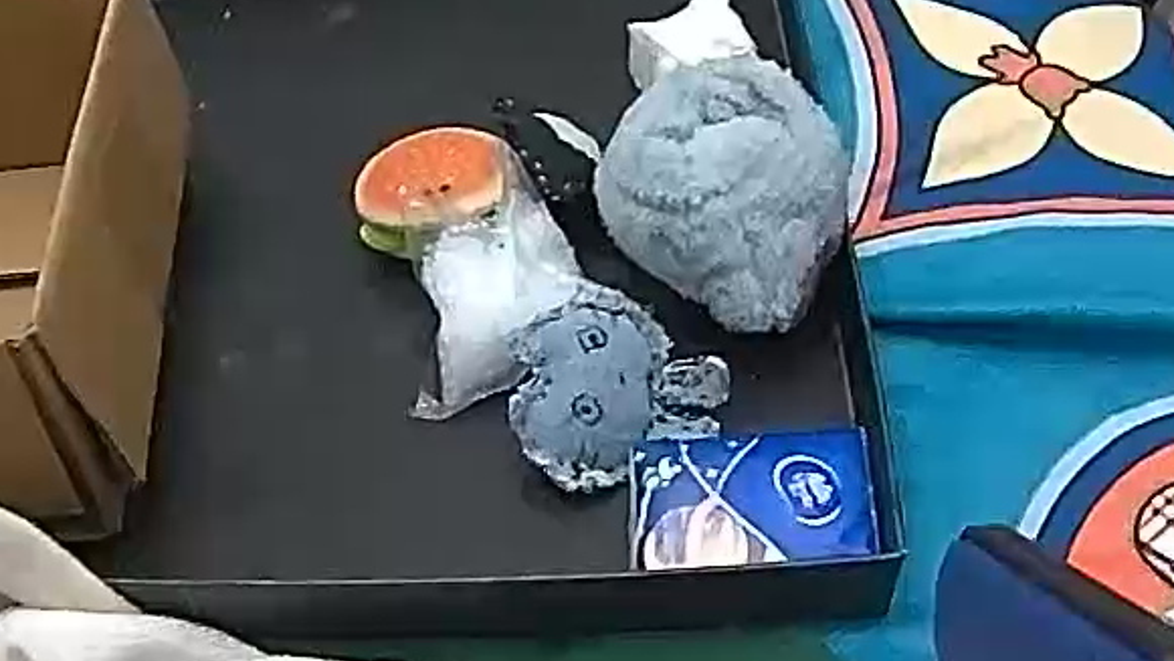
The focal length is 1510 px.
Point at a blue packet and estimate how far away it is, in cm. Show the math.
Pixel: (746, 500)
Edge pixels: (633, 506), (871, 493)
Size in pixels = √((871 − 633)² + (506 − 493)²) = 238 px
Physical size ≈ 7.1 cm
Depth = focal length × physical size / size in pixels = 1510 × 7.1 / 238 = 45.0 cm
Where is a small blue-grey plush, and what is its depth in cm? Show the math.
Pixel: (724, 172)
Edge pixels: (629, 112), (831, 250)
Size in pixels = √((831 − 629)² + (250 − 112)²) = 245 px
Physical size ≈ 7.9 cm
Depth = focal length × physical size / size in pixels = 1510 × 7.9 / 245 = 48.7 cm
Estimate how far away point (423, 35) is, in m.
0.641
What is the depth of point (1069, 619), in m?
0.099
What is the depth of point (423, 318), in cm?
52.6
